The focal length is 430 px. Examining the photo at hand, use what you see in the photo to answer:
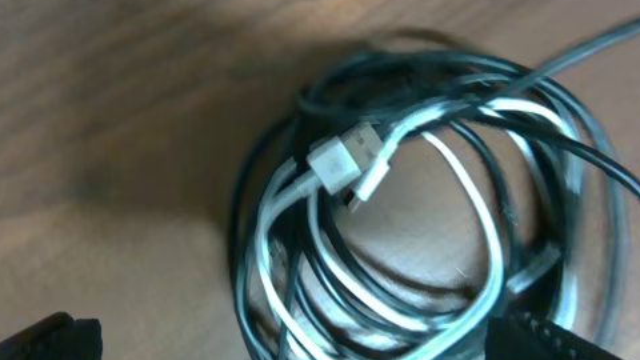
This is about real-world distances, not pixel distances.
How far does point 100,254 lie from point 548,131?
0.607ft

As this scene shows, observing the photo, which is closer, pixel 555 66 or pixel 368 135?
pixel 368 135

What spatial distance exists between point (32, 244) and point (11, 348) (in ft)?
0.373

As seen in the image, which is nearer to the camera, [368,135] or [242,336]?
[368,135]

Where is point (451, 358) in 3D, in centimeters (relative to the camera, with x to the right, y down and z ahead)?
(5.3, 7.3, 17.8)

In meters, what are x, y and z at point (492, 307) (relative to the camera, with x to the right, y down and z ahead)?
(0.070, 0.052, 0.177)

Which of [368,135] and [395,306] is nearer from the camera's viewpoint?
[368,135]

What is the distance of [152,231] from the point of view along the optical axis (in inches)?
6.72

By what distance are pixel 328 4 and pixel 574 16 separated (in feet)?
0.332

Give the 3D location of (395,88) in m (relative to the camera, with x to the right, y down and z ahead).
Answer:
(0.028, -0.035, 0.166)

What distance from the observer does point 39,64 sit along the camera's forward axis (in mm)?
169

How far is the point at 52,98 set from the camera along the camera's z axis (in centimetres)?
16.9

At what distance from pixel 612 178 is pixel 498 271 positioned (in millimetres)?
62

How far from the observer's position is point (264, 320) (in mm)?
173

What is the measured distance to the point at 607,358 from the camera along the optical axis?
7.3 centimetres

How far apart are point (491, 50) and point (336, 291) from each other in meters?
0.116

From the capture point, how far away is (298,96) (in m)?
0.175

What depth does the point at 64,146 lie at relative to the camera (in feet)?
0.554

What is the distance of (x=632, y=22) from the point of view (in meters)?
0.185

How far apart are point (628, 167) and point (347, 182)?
123 mm

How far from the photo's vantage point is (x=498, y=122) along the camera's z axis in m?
0.173
